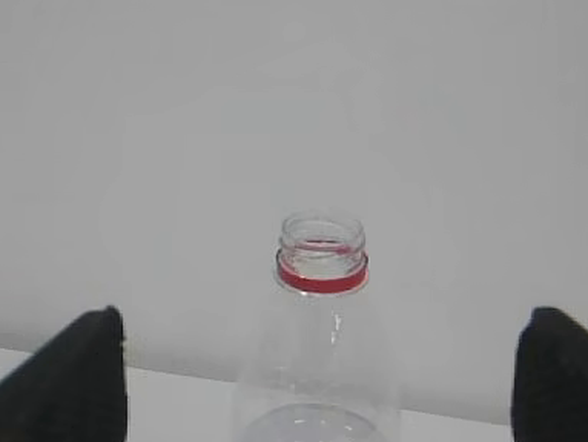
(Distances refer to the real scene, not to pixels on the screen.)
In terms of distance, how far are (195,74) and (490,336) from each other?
0.839ft

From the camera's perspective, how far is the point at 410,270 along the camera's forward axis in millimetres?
490

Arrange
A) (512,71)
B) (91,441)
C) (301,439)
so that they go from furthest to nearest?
1. (512,71)
2. (301,439)
3. (91,441)

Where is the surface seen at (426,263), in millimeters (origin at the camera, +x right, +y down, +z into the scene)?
(85, 27, 485)

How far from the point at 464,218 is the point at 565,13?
0.446 ft

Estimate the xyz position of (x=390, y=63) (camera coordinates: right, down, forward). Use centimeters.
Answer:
(5.6, -9.2, 43.2)

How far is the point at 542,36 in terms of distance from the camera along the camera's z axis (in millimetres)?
407

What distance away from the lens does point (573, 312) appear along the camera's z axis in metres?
0.479

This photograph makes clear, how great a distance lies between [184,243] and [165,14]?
0.157m

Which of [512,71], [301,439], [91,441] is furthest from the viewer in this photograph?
[512,71]

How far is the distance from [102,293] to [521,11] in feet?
1.140

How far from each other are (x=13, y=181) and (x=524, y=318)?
35.7 cm

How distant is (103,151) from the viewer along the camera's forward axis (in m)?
0.502

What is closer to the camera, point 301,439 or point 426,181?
point 301,439

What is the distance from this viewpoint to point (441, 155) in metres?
0.451

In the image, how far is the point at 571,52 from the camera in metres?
0.408

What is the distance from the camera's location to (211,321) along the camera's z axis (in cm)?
54.5

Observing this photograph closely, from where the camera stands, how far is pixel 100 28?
0.461 meters

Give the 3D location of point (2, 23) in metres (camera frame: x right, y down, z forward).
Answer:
(-0.182, -0.123, 0.474)

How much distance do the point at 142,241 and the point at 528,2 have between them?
0.975 feet

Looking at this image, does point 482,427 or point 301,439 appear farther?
point 482,427

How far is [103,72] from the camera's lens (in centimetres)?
47.5

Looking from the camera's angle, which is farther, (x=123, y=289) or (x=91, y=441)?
(x=123, y=289)
